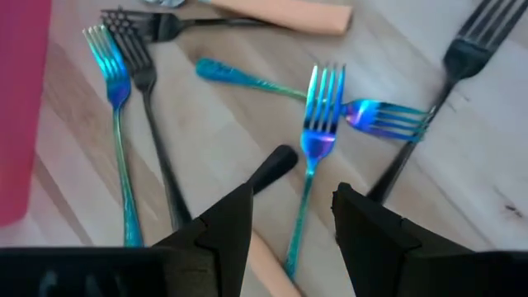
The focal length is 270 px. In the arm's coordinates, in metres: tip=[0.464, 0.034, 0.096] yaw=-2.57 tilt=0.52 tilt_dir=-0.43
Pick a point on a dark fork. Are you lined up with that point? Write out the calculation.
Dark fork: at (488, 25)
Going straight down, the gripper lands at: (316, 183)
Error right in the picture ~ 0.115 m
Error up in the picture ~ 0.107 m
Picture right, in the arm's axes = (cos(yaw), sin(yaw)) = (cos(-2.57), sin(-2.57)) = (-0.841, -0.541)
Picture up, in the arm's axes = (-sin(yaw), cos(yaw)) = (0.541, -0.841)
Move = error right * picture right + error up * picture up = 0.115 * (-0.841, -0.541) + 0.107 * (0.541, -0.841) = (-0.039, -0.152) m
New position = tip + move = (0.464, 0.034) + (-0.039, -0.152) = (0.425, -0.118) m
Distance to move = sqrt((-0.039)**2 + (-0.152)**2) = 0.157 m
Lined up (within 0.02 m)? 0.157 >= 0.02, so no
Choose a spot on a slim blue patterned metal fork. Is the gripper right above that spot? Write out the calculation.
Slim blue patterned metal fork: at (107, 54)
Going straight down, the gripper lands at: (316, 183)
Error right in the picture ~ -0.188 m
Error up in the picture ~ 0.116 m
Picture right, in the arm's axes = (cos(yaw), sin(yaw)) = (cos(-2.57), sin(-2.57)) = (-0.841, -0.541)
Picture up, in the arm's axes = (-sin(yaw), cos(yaw)) = (0.541, -0.841)
Move = error right * picture right + error up * picture up = -0.188 * (-0.841, -0.541) + 0.116 * (0.541, -0.841) = (0.221, 0.004) m
New position = tip + move = (0.464, 0.034) + (0.221, 0.004) = (0.685, 0.038) m
Distance to move = sqrt(0.221**2 + 0.004**2) = 0.221 m
Lined up (within 0.02 m)? 0.221 >= 0.02, so no
